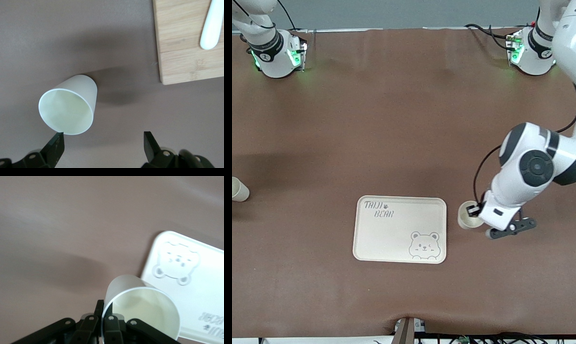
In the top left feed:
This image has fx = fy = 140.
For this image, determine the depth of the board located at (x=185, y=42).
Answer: The board located at (x=185, y=42) sits about 0.198 metres away.
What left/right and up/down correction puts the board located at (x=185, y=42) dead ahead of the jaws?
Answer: Roughly 0.118 metres to the right and 0.118 metres up.
